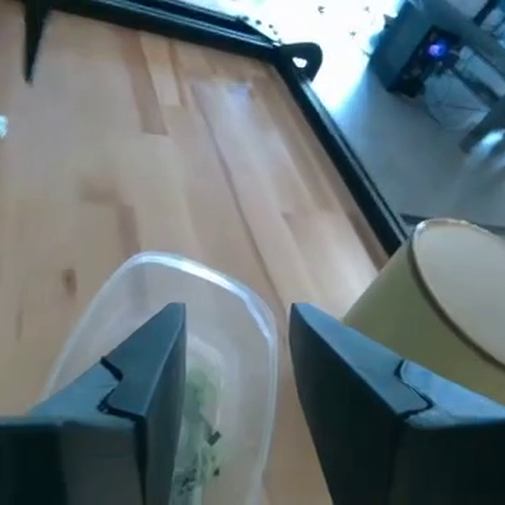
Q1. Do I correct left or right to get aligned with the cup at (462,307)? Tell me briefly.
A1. The cup at (462,307) is positioned to the gripper's right.

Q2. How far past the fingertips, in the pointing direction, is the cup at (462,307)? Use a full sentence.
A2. The remaining forward travel before the fingers are even with the cup at (462,307) is 3 inches.

